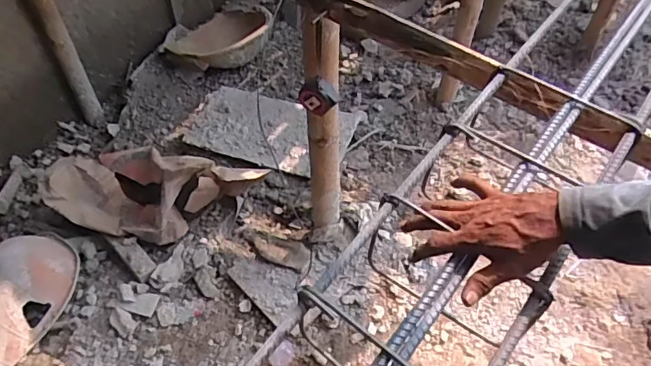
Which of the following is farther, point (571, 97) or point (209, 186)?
point (209, 186)

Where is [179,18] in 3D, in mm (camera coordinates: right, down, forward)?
(-716, -807, 2452)

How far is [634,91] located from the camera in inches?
70.28

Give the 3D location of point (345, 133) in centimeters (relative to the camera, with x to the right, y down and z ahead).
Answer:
(6.9, -17.3, 174.7)

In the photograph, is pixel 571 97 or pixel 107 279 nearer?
pixel 571 97

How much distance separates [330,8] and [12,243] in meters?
1.323

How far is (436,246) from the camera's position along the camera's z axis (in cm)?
54.7

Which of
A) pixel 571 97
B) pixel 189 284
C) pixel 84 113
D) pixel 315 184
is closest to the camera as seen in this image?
pixel 571 97

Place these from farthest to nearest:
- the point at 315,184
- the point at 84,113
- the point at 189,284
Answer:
the point at 84,113 > the point at 189,284 > the point at 315,184

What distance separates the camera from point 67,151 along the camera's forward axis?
7.007ft

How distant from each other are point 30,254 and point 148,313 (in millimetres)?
424

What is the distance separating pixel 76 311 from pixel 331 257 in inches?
30.94

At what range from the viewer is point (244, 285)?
4.840 ft

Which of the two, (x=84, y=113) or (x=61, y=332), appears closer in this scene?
(x=61, y=332)

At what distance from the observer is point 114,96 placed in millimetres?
2285

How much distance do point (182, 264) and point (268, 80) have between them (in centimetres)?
88.2

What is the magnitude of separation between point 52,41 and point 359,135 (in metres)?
1.254

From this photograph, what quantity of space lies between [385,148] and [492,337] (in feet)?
2.252

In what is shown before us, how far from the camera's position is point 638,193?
458 millimetres

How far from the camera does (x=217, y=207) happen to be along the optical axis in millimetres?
1748

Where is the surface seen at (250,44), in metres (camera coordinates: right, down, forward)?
(-0.307, -0.567, 2.051)

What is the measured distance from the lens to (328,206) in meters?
1.419

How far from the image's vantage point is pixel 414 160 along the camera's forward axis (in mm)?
1698
